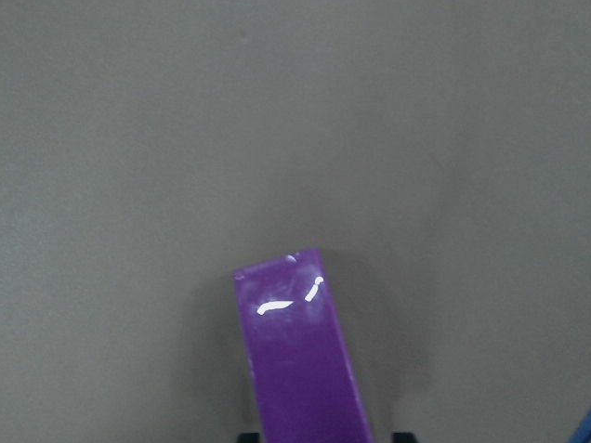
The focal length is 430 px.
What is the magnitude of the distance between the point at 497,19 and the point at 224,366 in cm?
17.3

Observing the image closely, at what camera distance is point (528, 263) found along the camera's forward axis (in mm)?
163

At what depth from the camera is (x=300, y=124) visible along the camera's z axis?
6.74 inches

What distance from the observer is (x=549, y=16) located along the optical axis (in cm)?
16.9

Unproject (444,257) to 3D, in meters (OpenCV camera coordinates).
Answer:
(0.057, 0.014, 0.165)

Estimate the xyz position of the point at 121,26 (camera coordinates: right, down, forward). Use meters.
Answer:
(-0.072, -0.080, 0.178)

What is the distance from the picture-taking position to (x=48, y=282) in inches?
6.77

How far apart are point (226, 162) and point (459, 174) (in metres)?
0.091

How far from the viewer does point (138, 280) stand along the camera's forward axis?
170 mm

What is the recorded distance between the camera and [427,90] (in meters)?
0.170

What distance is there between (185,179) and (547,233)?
14.1 cm

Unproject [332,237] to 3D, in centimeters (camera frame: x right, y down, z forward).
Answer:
(1.4, 0.6, 16.7)

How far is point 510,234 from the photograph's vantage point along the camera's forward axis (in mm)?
164

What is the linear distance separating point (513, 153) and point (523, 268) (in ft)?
0.145

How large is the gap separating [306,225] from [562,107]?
0.109m

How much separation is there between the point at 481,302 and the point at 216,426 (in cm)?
11.1

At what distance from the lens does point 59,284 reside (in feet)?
0.563

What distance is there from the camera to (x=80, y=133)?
17.6 centimetres
